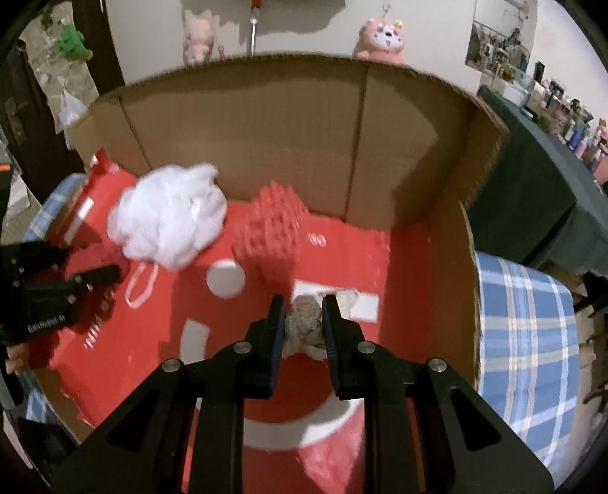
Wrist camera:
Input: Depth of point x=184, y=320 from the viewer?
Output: 15.8 cm
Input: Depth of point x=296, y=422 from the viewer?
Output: 12.0 cm
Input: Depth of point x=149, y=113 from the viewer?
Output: 14.9 cm
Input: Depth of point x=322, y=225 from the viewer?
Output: 20.5 cm
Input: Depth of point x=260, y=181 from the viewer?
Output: 19.2 cm
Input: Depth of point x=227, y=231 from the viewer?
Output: 20.5 cm
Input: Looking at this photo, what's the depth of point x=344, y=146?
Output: 14.6 cm
